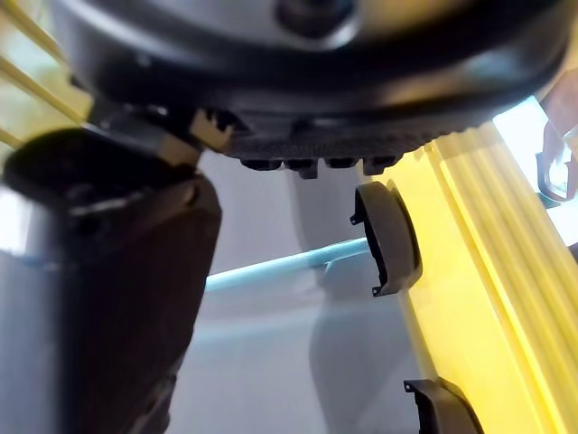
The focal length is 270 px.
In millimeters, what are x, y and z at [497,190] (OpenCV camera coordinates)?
(113, -17, 154)

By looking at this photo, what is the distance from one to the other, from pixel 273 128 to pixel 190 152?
0.020 meters

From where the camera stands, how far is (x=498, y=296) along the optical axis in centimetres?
14.9

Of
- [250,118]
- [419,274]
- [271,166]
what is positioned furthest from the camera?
[419,274]

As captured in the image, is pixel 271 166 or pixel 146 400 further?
pixel 271 166

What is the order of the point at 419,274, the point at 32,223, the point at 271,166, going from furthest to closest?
the point at 419,274 > the point at 271,166 > the point at 32,223

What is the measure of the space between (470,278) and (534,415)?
7.3 centimetres

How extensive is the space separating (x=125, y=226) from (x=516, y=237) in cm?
17.7

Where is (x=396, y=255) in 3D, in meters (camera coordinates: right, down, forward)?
(0.108, 0.036, 0.289)

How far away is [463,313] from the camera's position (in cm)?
19.5

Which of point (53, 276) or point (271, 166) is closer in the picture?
point (53, 276)

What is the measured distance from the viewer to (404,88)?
5.0 cm

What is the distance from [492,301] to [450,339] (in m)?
0.120

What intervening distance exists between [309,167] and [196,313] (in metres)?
0.075

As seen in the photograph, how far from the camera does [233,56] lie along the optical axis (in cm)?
4.5

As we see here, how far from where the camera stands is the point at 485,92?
0.053m

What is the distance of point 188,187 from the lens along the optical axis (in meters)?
0.059

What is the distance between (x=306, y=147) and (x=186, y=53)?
0.042m

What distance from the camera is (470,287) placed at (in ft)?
0.562

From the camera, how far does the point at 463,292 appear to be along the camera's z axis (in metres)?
0.185

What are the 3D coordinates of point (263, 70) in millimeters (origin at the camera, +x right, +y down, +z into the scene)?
(-5, -26, 47)

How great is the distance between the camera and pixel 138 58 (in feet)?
0.150

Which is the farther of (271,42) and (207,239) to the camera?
(207,239)
